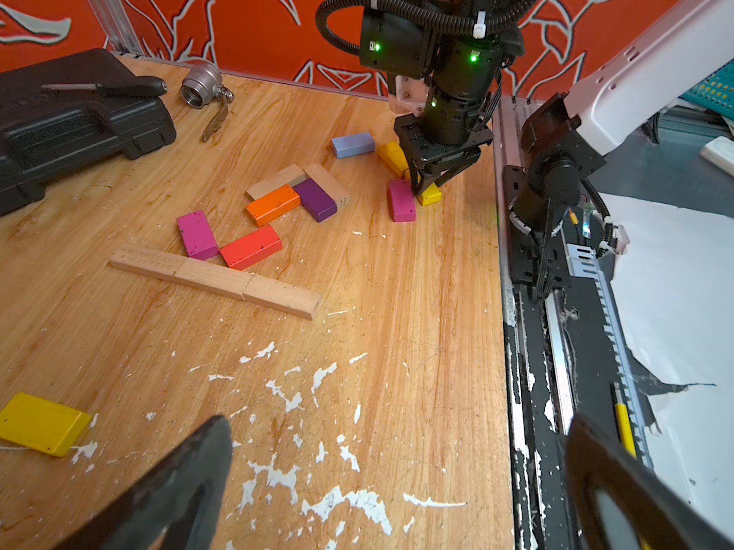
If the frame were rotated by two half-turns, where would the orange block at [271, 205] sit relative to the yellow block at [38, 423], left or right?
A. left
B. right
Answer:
B
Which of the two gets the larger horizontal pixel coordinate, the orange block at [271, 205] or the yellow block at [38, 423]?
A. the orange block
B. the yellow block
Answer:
A
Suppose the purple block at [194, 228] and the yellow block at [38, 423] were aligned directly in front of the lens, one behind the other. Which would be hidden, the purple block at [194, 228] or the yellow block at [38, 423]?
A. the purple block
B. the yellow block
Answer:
A
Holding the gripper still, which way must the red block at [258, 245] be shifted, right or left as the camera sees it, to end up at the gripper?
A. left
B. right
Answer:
B
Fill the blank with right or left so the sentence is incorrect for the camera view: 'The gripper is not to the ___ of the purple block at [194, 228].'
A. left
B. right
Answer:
B
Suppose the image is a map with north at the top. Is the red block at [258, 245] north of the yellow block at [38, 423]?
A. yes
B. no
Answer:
A
